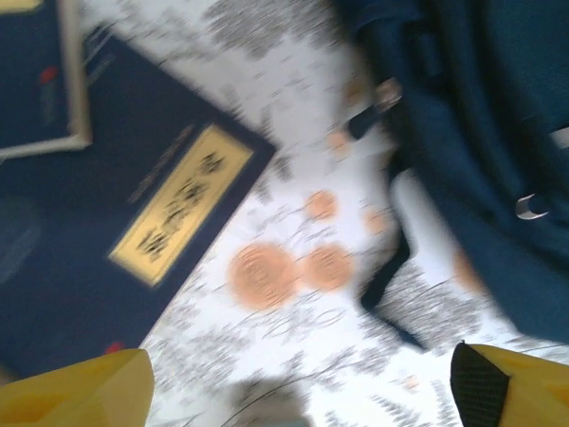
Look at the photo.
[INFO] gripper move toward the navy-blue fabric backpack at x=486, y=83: Right 9.9 centimetres, up 5.6 centimetres, forward 14.2 centimetres.
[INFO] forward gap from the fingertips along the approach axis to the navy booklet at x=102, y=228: 11.5 centimetres.
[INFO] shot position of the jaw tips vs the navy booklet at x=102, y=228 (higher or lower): Lower.
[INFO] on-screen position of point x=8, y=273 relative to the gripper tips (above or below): Above.
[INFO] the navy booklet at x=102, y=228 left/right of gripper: Left.
